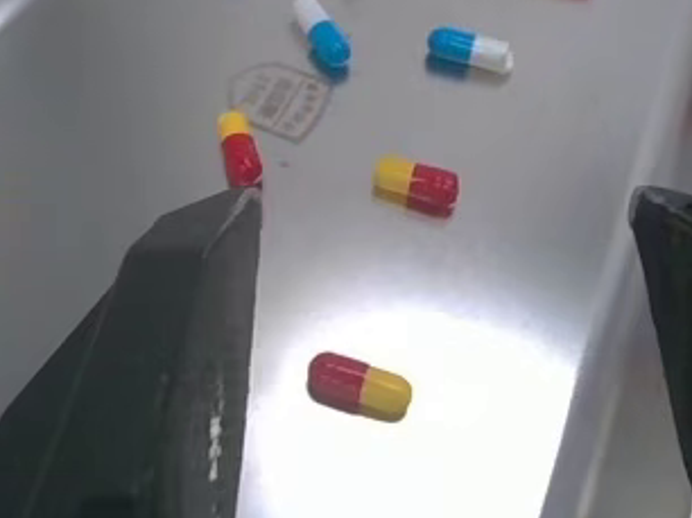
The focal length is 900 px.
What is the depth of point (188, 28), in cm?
21.9
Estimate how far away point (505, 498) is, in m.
0.156
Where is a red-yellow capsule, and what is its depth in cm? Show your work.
Position in the image: (358, 385)
Opposite edges: (309, 372), (408, 405)
Apparent span = sqrt((408 - 309)**2 + (405 - 372)**2) = 104 px
Actual span ~ 1.9 cm
Depth = focal length * actual span / apparent span = 900 * 1.9 / 104 = 16.4 cm
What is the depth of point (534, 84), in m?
0.216
